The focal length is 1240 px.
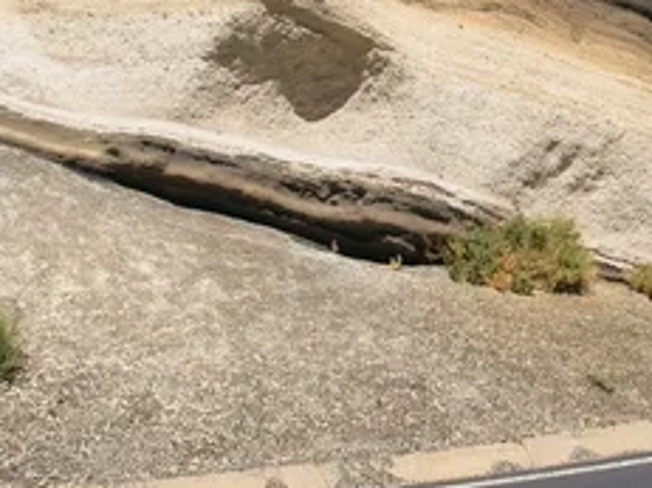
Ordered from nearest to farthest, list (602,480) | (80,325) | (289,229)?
(602,480) < (80,325) < (289,229)

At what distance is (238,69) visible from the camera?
1679cm

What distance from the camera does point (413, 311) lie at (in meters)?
14.4

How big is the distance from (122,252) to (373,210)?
363 cm

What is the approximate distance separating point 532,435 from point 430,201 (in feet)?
15.9

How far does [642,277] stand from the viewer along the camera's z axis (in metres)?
16.8

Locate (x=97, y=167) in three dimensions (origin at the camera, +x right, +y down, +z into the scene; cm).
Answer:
(-285, -97, 1577)

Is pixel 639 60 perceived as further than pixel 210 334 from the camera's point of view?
Yes

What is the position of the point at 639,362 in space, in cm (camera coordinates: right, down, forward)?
(368, 139, 1439)

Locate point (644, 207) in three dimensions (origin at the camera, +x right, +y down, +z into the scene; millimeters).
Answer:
(4556, -522, 17392)

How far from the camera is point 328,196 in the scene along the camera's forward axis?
16.2 metres

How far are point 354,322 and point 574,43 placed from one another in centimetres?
663

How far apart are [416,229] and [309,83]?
8.82 feet

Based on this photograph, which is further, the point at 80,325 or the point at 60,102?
the point at 60,102

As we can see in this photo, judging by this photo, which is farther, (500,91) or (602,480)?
(500,91)

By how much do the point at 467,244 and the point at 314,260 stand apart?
2235 mm

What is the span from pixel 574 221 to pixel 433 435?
599cm

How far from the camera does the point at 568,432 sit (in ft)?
41.0

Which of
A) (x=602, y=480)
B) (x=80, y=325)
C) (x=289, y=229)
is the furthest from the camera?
(x=289, y=229)

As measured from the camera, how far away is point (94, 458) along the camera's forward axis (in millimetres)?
10650

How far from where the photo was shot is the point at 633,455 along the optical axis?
1200 cm

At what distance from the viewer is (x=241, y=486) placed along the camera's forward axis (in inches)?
414

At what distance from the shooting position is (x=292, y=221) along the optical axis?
636 inches
